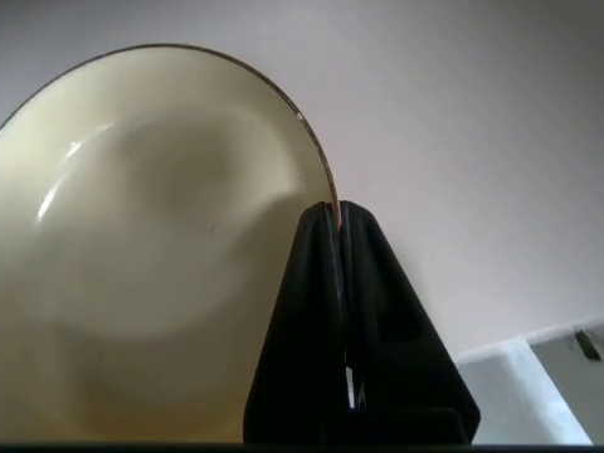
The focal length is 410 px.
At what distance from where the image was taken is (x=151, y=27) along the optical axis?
0.235 meters

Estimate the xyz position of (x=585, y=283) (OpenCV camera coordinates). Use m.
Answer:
(0.102, 0.020, 0.145)

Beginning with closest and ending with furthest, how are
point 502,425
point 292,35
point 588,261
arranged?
1. point 588,261
2. point 292,35
3. point 502,425

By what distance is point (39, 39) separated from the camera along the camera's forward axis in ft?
0.799

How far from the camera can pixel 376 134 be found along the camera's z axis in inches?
7.16

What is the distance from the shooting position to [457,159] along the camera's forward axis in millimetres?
170

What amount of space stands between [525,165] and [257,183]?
107 millimetres

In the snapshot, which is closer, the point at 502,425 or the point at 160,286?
the point at 160,286

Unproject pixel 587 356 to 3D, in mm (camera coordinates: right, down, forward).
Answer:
(221, 101, 314)

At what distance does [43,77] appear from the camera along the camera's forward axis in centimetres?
23.8

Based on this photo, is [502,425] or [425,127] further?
[502,425]

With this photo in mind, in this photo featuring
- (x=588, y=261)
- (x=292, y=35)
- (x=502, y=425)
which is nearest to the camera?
(x=588, y=261)

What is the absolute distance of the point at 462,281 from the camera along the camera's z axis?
15.5cm

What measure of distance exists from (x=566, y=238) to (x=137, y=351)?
6.68 inches

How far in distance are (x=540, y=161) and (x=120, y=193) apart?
172 millimetres

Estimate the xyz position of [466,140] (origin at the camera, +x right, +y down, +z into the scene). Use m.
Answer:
(0.069, -0.036, 0.172)

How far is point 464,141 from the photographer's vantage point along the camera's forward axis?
0.171 meters

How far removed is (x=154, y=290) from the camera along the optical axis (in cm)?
16.6

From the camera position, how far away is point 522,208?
0.158 metres

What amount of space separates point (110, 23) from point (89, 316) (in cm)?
17.6

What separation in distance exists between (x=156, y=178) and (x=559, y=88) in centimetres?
17.1

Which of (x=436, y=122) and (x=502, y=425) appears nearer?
(x=436, y=122)

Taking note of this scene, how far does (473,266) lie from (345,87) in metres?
0.099
